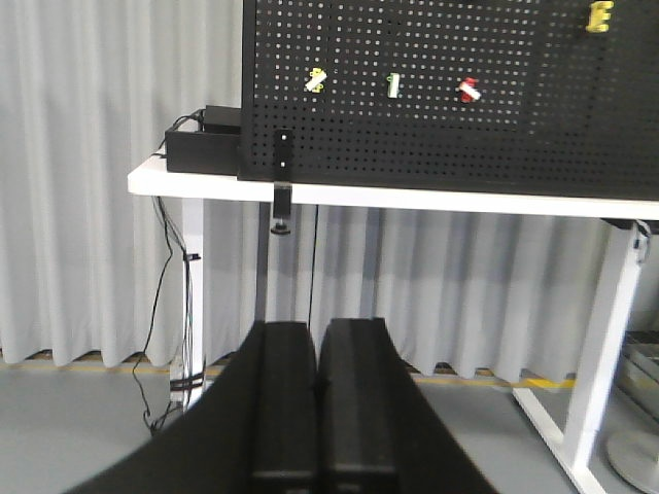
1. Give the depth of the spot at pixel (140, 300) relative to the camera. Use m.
1.695 meters
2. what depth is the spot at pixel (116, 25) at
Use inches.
57.9 inches
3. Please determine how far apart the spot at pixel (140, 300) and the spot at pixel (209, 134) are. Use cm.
99.3 centimeters
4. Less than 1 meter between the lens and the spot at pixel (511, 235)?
no
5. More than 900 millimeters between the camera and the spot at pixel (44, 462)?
yes
